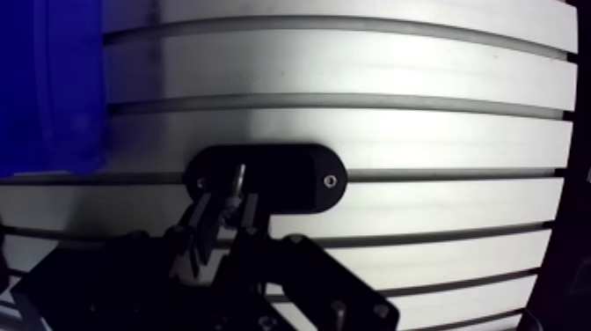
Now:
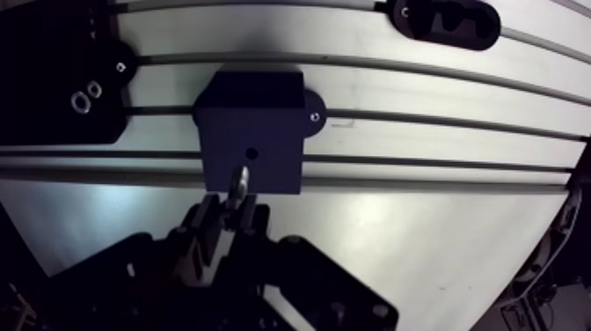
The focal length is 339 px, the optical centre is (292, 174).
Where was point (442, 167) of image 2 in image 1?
out of view
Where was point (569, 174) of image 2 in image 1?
[520, 315]
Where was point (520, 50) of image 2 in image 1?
[395, 194]
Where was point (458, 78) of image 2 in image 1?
hidden
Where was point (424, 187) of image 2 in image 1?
out of view
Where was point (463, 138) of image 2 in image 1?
hidden
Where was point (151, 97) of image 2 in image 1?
[19, 262]
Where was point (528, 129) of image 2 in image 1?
[439, 285]
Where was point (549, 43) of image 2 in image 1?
[447, 169]
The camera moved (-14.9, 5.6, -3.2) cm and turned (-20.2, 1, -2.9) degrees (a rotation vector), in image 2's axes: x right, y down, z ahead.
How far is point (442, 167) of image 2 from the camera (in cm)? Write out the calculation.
In image 1: out of view, so can't triangulate
Depth ≈ 33.8 cm
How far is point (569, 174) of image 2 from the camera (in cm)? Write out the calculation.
In image 1: (520, 315)
Lens distortion: too large to triangulate
Depth ≈ 34.3 cm
